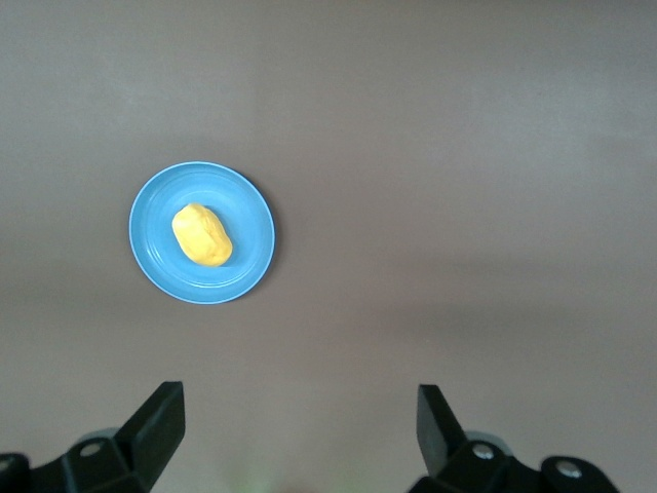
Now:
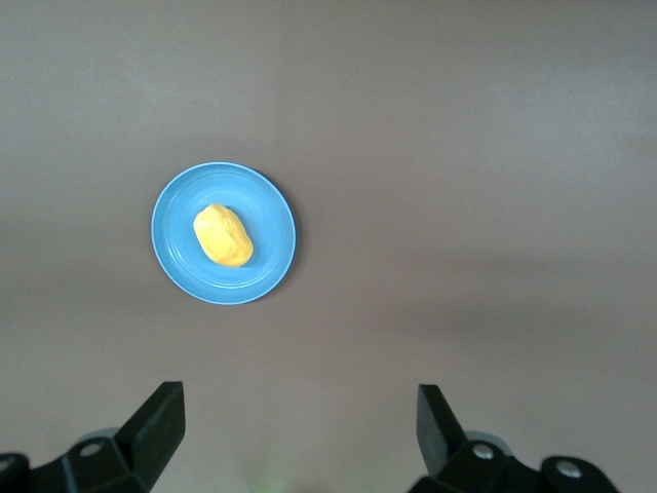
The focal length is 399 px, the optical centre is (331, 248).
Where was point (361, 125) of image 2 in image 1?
[339, 125]
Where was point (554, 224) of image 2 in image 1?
[527, 221]
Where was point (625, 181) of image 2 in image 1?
[593, 179]
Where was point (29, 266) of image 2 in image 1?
[1, 268]
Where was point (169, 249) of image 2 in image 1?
[148, 249]
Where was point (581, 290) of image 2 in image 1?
[553, 285]
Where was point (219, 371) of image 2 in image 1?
[199, 371]
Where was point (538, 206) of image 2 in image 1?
[511, 205]
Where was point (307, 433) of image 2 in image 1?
[288, 432]
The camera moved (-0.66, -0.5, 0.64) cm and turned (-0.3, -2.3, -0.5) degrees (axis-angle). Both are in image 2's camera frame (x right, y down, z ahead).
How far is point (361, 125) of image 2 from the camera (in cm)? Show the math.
Match in image 1: (339, 125)
Lens distortion: small
Without the rotation = (339, 125) rotated by (0.3, 2.3, 0.5) degrees = (356, 123)
Shift in x = 356 − 361 = -5 px, too small to triangulate
Depth ≈ 53.3 cm
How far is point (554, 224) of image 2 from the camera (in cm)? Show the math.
Match in image 1: (527, 221)
Lens distortion: small
Without the rotation = (527, 221) rotated by (0.3, 2.3, 0.5) degrees = (548, 220)
Shift in x = 548 − 554 = -6 px, too small to triangulate
Depth ≈ 55.2 cm
